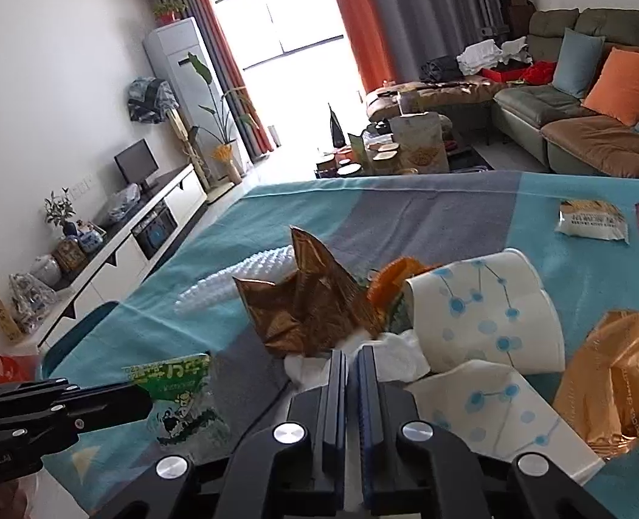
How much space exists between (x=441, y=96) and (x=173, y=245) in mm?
1910

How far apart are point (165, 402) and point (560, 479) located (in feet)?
0.568

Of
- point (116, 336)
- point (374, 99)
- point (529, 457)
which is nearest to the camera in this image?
point (529, 457)

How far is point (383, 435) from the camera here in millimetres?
82

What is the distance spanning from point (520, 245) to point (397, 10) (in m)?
3.316

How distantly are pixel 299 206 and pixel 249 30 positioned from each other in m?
3.503

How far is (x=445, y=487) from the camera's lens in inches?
2.33

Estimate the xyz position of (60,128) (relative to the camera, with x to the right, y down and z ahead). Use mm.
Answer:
(-1637, -820, 1819)

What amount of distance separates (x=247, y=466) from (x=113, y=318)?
0.358 metres

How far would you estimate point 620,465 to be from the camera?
0.332 feet

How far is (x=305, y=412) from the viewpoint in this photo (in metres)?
0.095

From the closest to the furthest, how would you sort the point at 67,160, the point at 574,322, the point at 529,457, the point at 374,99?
1. the point at 529,457
2. the point at 574,322
3. the point at 67,160
4. the point at 374,99

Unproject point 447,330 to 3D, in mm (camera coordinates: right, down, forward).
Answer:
(60, 33, 166)

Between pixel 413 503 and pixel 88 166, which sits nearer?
pixel 413 503

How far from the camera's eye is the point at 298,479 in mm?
73

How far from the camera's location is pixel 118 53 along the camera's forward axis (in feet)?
7.770

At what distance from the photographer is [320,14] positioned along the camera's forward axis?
2.946 metres

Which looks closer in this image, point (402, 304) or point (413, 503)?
point (413, 503)

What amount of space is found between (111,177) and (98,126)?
0.389 meters

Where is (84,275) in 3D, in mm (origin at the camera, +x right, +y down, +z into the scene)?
(-1143, 70, 1554)

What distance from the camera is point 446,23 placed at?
2693mm

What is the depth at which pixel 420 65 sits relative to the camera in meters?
2.956
